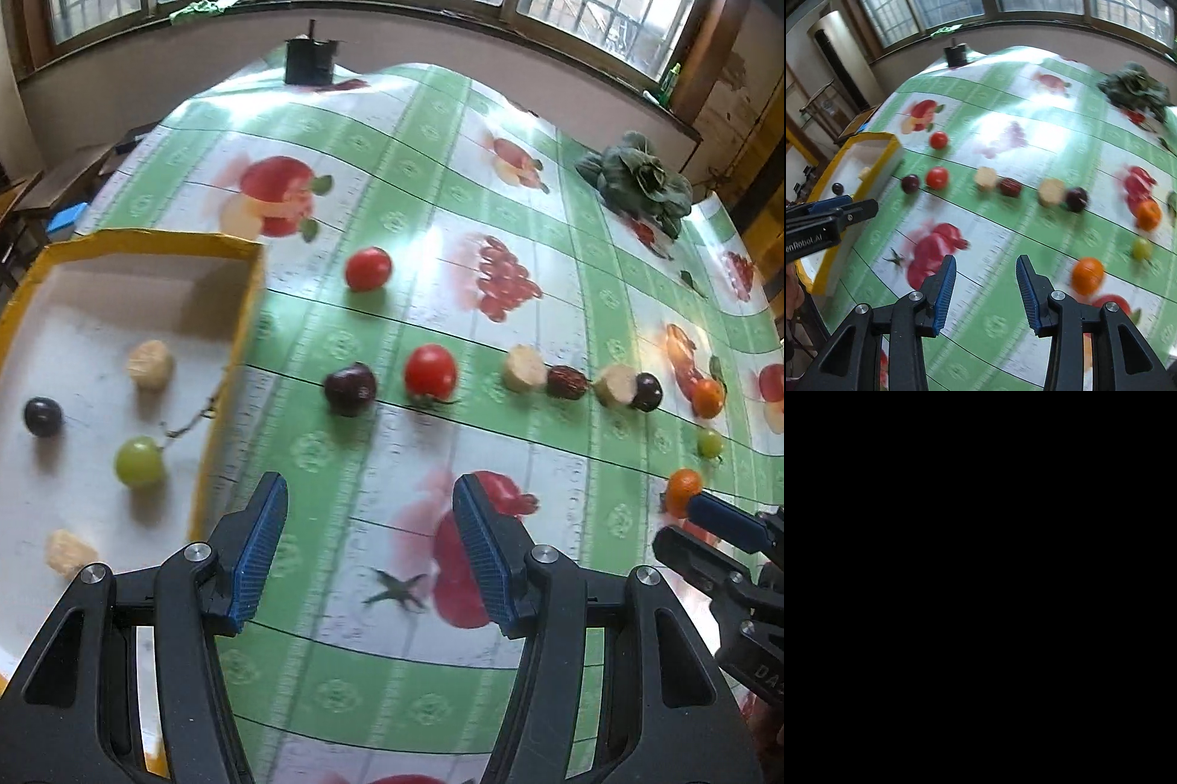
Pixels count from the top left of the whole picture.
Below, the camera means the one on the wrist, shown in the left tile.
1 cm: is the dark plum at pixel (351, 390) wider than that? Return a boolean.
True
From where this photo was taken, how far away is the green fruit-print cloth at pixel (494, 151), in cm? Digits only.
33.5
